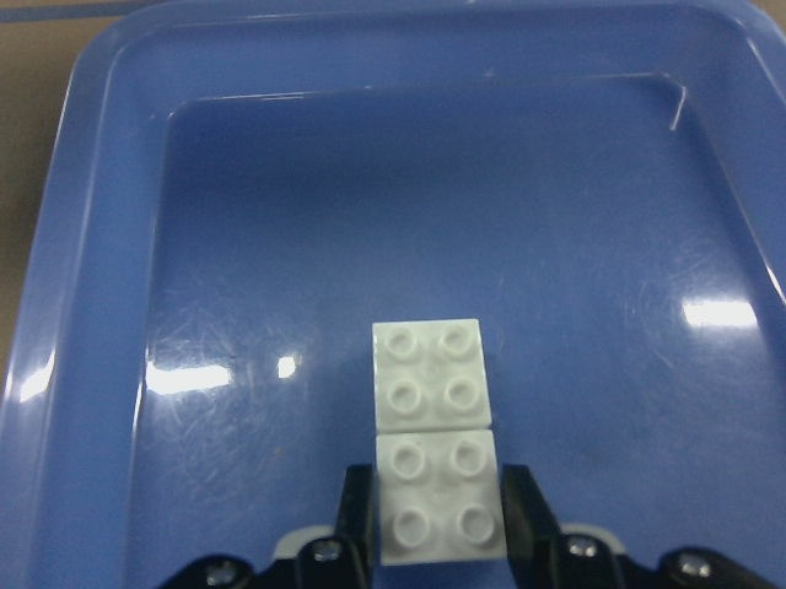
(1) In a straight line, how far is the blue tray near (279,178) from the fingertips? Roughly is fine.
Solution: approx 13 cm
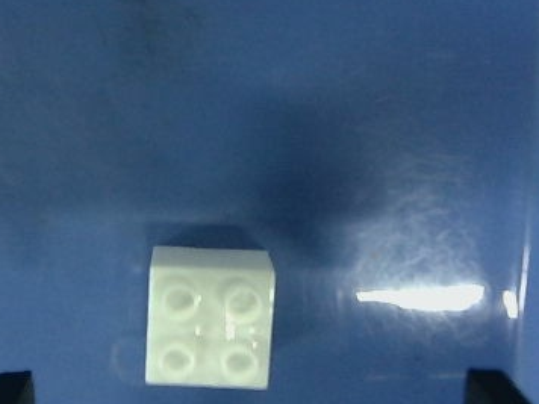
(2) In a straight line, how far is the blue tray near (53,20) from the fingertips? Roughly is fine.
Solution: approx 10 cm
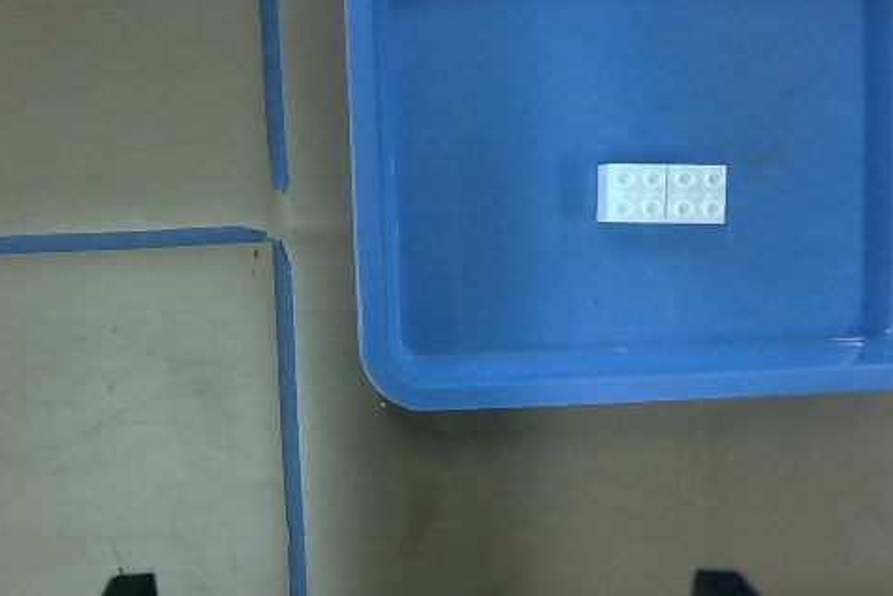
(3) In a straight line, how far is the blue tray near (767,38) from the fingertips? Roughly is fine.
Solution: approx 44 cm
